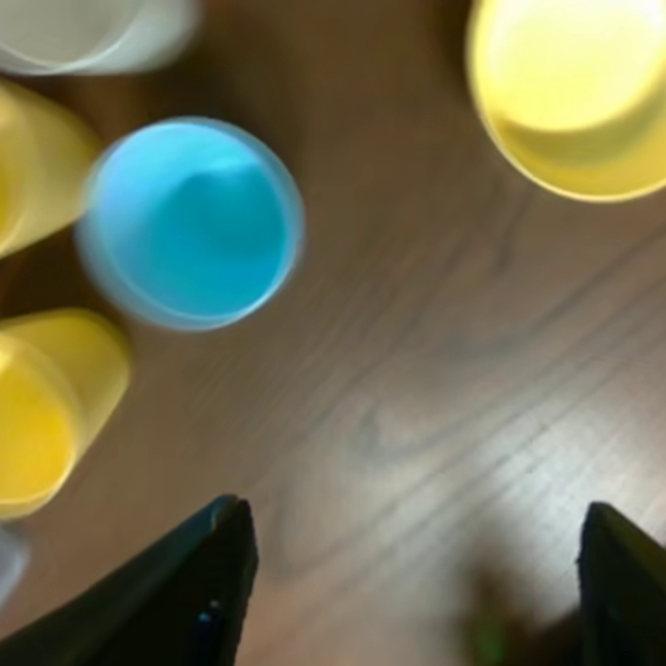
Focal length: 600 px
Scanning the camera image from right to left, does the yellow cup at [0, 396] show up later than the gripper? Yes.
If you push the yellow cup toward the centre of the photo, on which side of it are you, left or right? Left.
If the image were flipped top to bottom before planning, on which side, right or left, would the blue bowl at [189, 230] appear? Left.
